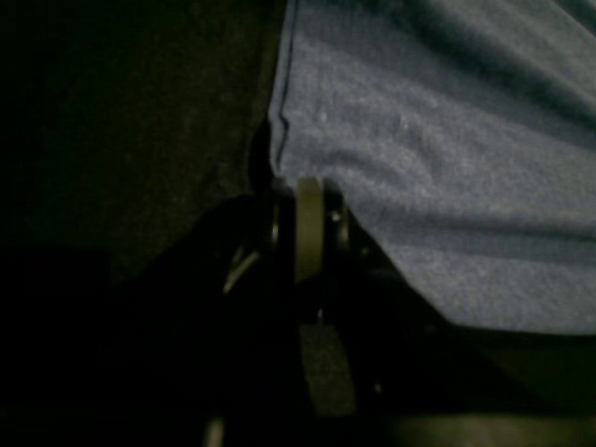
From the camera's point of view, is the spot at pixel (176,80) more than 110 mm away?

yes

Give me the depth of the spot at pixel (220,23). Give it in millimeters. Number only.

150

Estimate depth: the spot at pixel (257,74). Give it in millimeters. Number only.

146

